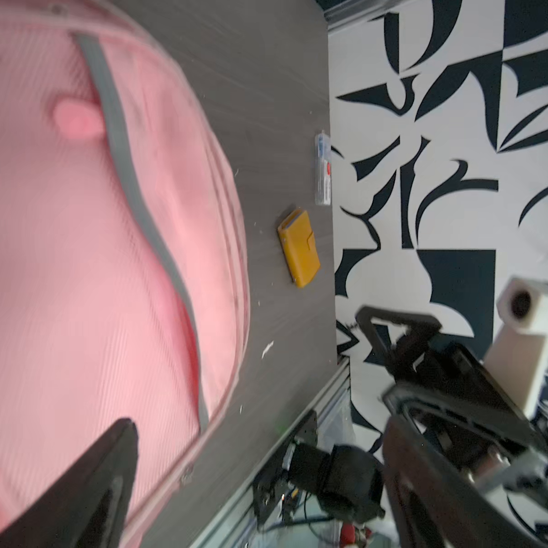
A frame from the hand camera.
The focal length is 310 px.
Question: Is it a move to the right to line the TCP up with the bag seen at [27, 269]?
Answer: no

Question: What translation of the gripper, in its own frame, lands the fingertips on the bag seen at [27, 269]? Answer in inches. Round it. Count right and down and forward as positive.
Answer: [-4, -1, 2]

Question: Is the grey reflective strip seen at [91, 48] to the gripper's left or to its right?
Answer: left

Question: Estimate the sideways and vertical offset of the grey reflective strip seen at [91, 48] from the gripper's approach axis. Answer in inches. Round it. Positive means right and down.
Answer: [-3, -4]

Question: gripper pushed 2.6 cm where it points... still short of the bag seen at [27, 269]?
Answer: yes

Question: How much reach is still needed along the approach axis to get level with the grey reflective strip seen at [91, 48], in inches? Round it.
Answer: 4

